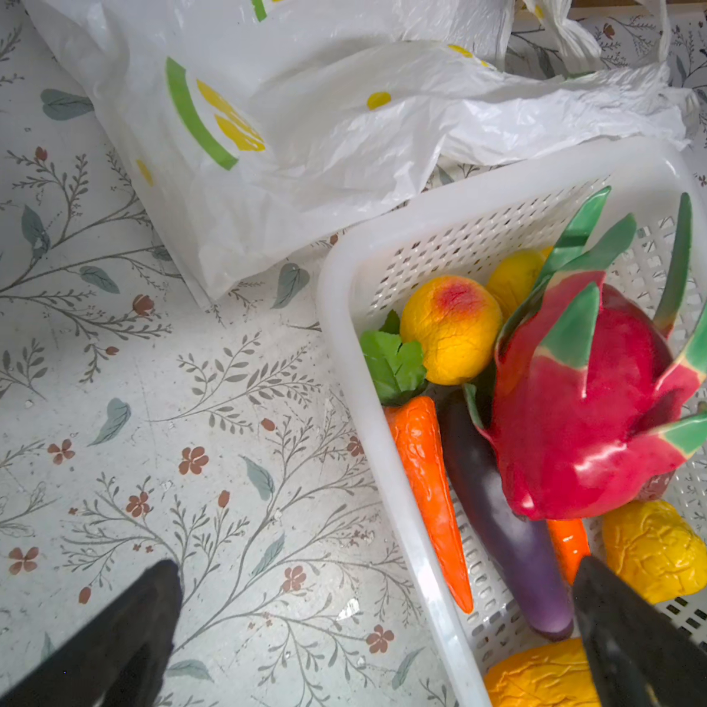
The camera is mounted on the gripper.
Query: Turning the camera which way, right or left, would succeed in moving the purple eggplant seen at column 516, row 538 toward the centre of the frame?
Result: right
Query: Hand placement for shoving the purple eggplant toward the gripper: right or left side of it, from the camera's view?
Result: right
